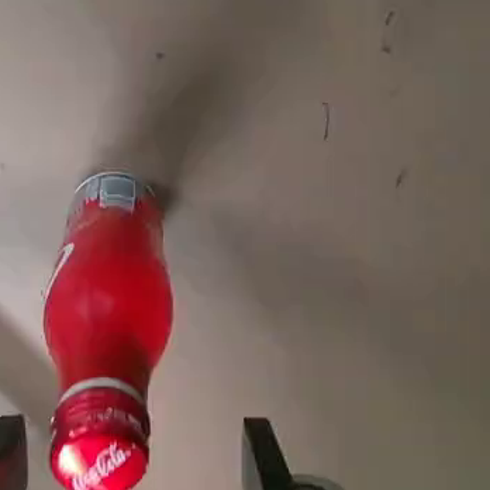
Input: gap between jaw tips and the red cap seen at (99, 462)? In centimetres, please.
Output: 1.4 cm.
